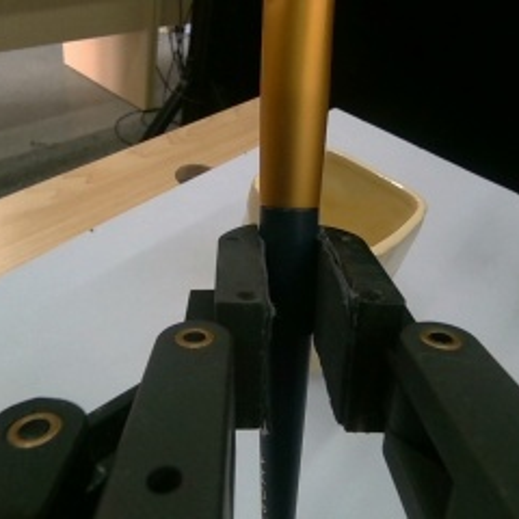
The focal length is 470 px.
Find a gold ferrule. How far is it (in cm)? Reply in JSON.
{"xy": [288, 117], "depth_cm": 9.2}
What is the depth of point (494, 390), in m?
0.062
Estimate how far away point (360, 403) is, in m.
0.083
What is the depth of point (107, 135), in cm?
173.5
